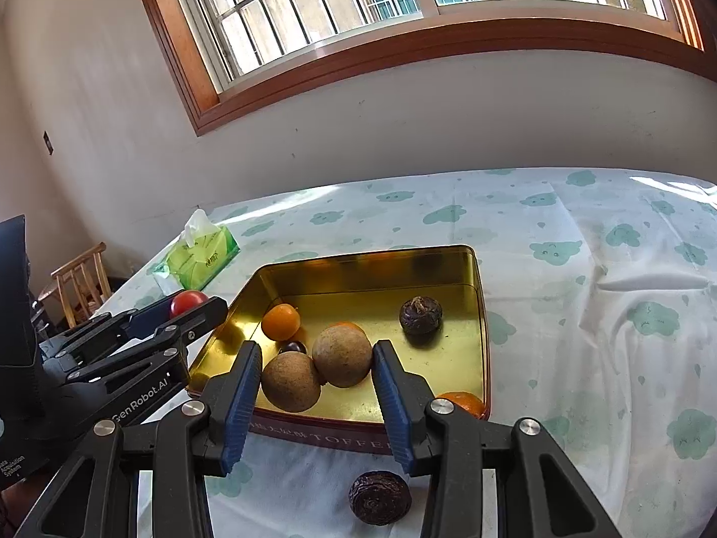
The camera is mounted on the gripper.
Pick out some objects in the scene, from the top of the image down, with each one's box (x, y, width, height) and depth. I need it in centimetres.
- green tissue pack: [151, 209, 89, 85]; 47.8 cm
- wooden chair: [52, 242, 60, 86]; 109.5 cm
- dark dried fruit: [399, 296, 43, 39]; 24.6 cm
- small orange fruit: [261, 303, 40, 38]; 29.7 cm
- small orange fruit: [438, 392, 48, 27]; 15.7 cm
- dark dried fruit: [349, 471, 63, 54]; 13.7 cm

